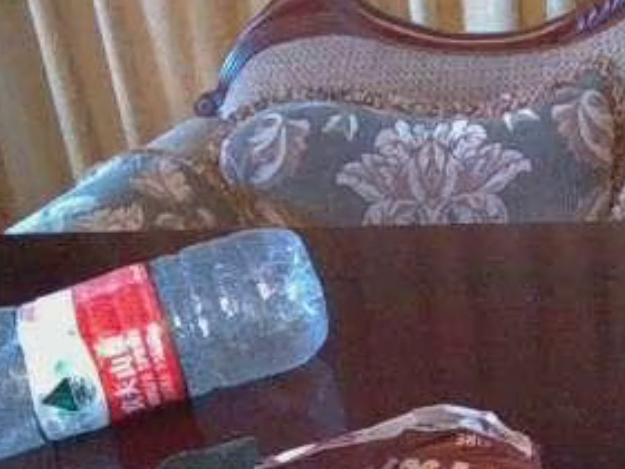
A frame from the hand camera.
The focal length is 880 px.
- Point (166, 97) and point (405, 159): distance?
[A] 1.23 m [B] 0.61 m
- [A] 1.23 m
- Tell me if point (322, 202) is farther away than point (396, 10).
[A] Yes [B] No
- [B] No
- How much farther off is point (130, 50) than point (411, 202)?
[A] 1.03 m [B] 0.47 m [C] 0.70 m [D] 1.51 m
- [A] 1.03 m
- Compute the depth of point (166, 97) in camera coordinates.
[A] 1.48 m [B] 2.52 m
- [B] 2.52 m
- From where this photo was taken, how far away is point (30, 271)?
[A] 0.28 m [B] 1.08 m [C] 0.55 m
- [C] 0.55 m
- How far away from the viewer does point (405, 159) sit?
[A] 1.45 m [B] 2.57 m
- [A] 1.45 m
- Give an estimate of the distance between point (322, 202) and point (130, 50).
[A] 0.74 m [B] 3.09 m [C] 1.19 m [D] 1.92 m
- [C] 1.19 m
